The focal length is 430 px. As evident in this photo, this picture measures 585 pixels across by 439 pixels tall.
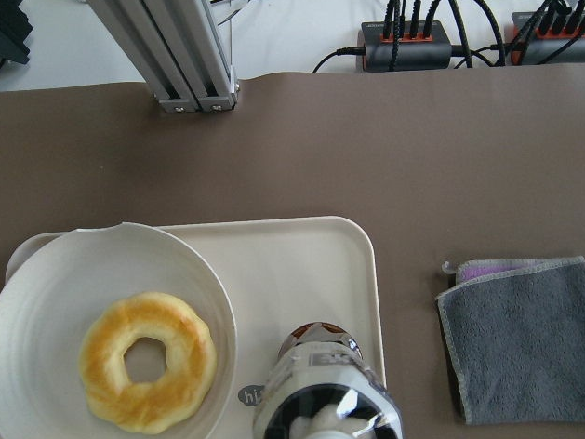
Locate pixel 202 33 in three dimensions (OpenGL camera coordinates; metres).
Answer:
(-0.058, 0.121, -0.278)

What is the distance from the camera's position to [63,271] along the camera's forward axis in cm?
35.6

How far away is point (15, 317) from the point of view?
0.35 meters

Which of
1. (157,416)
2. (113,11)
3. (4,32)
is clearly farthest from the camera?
(4,32)

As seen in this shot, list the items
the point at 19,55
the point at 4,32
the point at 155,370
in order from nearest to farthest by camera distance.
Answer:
the point at 155,370 < the point at 4,32 < the point at 19,55

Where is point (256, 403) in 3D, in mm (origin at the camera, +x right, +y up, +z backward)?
(-29, -148, -348)

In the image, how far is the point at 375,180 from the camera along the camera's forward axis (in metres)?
0.38

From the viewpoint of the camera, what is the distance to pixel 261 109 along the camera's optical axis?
1.274 feet

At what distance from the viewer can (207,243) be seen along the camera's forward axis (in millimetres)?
369

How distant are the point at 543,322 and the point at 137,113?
391 millimetres

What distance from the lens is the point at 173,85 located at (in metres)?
0.34

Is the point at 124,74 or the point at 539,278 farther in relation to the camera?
the point at 124,74

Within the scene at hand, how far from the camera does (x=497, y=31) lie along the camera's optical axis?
42.8cm

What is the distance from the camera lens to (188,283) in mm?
355

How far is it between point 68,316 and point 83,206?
0.309ft

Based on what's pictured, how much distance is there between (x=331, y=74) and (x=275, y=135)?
76 mm

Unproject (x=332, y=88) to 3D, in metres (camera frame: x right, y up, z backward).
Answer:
(0.036, 0.119, -0.390)

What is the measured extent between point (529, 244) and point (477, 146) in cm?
9.4

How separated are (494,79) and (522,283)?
0.18m

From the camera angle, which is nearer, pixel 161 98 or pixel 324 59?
pixel 161 98

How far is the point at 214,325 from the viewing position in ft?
1.13

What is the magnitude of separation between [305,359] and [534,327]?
0.785 ft

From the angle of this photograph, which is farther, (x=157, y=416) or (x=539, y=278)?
(x=539, y=278)
